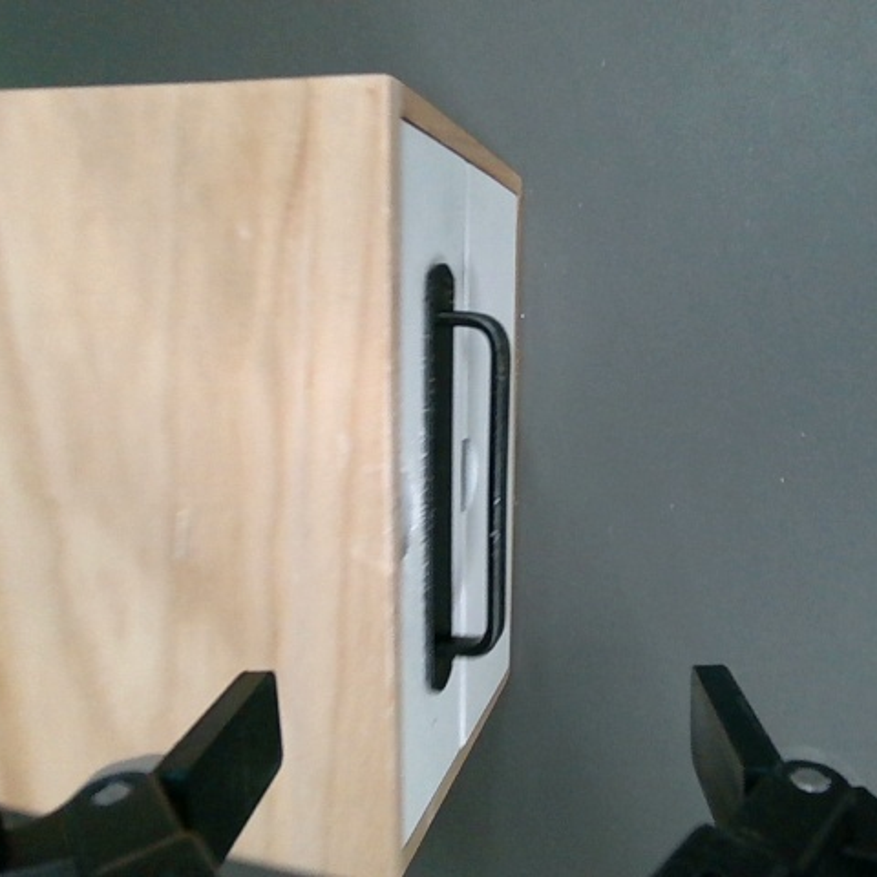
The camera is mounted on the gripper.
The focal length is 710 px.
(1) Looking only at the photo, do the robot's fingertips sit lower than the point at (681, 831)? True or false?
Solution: False.
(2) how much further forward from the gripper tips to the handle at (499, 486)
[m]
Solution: 0.195 meters ahead.
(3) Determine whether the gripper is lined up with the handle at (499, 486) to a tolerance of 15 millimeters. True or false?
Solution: false
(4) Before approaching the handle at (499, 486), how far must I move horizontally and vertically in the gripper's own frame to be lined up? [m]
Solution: The gripper should go 0.006 meters to the left and 0.025 meters up.
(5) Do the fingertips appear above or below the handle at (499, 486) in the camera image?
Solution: The fingertips appear below the handle at (499, 486) in the camera image.
